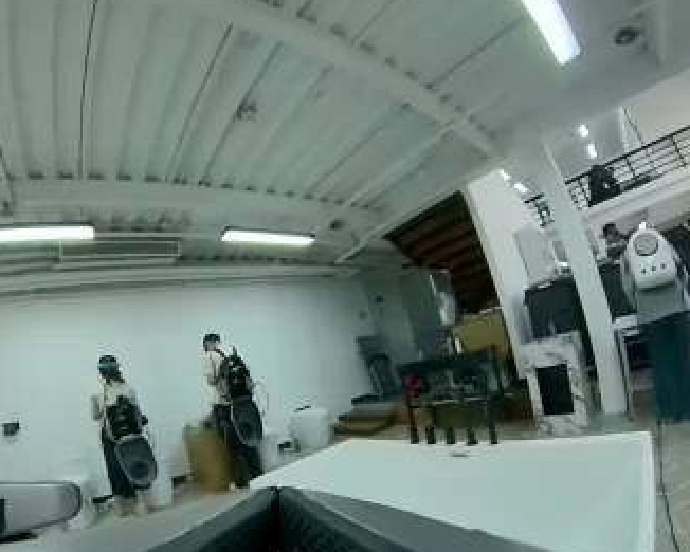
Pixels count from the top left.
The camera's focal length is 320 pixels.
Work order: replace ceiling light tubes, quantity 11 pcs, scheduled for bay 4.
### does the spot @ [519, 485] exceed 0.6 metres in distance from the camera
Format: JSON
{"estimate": true}

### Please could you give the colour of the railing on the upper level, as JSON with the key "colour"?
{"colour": "black"}

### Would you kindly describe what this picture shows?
A tilted, wide-angle view of a white-walled indoor space shows several people wearing backpack-like gear, a large white surface in the foreground, and a railed upper level on the right.

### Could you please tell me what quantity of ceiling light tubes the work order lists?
The work order lists 11 pcs of ceiling light tubes.

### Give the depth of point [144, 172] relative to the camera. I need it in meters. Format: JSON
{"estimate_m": 2.31}

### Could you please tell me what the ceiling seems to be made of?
Corrugated metal, painted white

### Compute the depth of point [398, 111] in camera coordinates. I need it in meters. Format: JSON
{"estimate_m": 2.66}

